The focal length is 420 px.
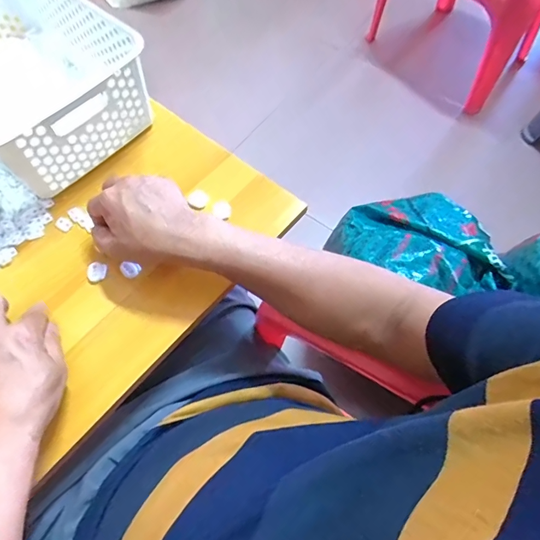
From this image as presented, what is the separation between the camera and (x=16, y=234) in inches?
18.65

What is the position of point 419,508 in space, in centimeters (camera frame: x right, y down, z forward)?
(7.4, 11.8, 20.6)

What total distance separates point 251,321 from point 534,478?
0.358 meters

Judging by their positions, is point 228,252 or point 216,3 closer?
point 228,252

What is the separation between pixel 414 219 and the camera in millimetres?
744

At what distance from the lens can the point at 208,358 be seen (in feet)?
1.553

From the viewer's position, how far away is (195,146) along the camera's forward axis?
1.825 feet

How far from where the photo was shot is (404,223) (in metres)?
0.753

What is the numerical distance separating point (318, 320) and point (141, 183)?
21.9 cm

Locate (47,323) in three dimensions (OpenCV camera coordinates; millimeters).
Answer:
(-214, 52, 400)

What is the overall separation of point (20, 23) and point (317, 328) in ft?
1.993

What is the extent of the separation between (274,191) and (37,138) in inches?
10.15

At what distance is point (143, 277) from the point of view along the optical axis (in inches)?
17.74

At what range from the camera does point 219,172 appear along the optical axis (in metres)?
0.529

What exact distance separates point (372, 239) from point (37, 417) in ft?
1.883

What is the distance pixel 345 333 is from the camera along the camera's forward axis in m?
0.391

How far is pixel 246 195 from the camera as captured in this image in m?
0.525

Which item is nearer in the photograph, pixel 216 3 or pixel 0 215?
pixel 0 215

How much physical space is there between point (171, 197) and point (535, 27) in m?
1.204

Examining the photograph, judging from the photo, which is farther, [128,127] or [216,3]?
[216,3]

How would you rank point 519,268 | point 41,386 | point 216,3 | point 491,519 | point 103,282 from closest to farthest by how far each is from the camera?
point 491,519
point 41,386
point 103,282
point 519,268
point 216,3

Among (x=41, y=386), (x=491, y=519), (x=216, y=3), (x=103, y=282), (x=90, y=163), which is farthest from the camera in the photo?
(x=216, y=3)

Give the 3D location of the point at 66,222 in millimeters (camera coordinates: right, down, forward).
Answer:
(-235, -55, 481)
